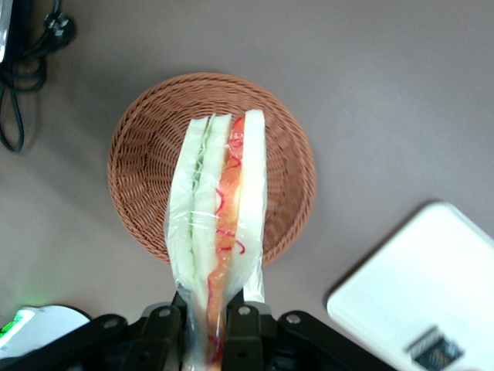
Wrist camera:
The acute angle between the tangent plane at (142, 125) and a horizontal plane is 62 deg.
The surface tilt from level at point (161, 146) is 2 deg.
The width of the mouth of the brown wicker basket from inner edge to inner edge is 26.4 centimeters.
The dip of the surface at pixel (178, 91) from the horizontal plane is 60 deg.
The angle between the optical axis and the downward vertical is 17 deg.
